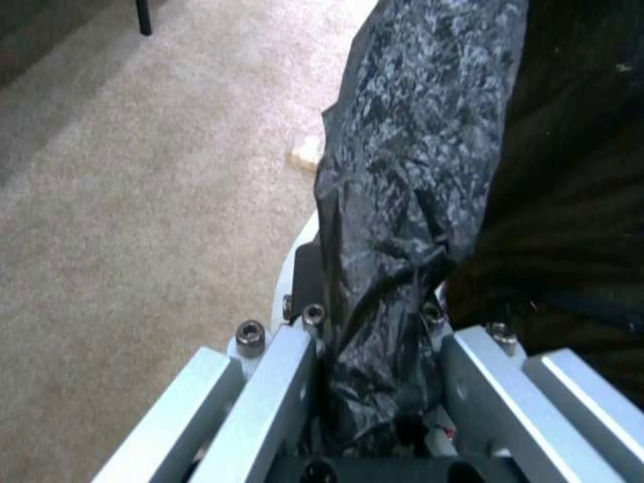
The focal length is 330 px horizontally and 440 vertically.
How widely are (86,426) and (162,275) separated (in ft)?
0.559

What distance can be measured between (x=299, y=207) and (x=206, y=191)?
0.169m

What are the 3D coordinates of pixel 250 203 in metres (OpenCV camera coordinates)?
(-0.128, -0.050, 0.595)

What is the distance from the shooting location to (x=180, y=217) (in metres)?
0.547

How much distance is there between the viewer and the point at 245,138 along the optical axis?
671 mm

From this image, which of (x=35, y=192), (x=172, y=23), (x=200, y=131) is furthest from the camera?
(x=172, y=23)

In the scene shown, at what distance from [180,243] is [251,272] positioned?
4.69 inches

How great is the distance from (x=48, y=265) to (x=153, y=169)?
0.630 ft

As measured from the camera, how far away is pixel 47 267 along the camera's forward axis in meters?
0.456

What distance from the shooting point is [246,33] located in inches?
33.68

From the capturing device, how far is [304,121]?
0.741 m

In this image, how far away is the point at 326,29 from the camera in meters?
0.967

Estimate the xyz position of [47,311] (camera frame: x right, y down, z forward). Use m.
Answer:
(-0.361, 0.071, 0.430)

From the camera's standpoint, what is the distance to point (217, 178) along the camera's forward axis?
0.606 metres

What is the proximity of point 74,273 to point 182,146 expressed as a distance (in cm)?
24.8

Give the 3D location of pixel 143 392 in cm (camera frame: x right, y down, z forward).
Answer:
(-22.6, 14.5, 41.4)

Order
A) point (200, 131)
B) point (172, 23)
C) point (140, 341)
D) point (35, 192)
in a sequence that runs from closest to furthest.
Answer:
point (140, 341) < point (35, 192) < point (200, 131) < point (172, 23)

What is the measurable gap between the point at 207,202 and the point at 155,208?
3.24 inches

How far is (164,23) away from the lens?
0.794 metres

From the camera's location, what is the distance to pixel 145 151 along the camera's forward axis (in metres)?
0.595

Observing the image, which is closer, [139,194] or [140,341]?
[140,341]

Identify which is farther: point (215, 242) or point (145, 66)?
point (145, 66)

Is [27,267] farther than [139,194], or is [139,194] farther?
[139,194]
